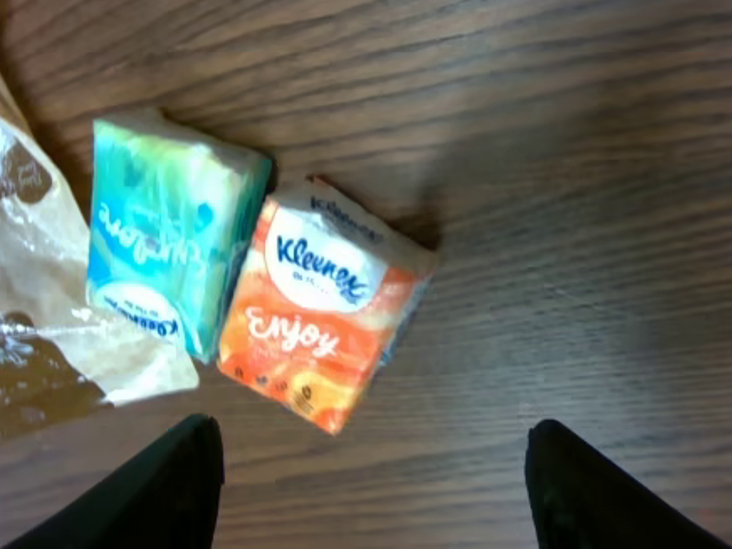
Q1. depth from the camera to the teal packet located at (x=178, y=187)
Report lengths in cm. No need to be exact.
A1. Around 17 centimeters.

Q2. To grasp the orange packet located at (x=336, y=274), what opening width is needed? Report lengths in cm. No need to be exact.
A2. My estimate is 5 centimeters.

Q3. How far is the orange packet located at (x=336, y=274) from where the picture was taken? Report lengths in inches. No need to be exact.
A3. It's roughly 6 inches from the lens.

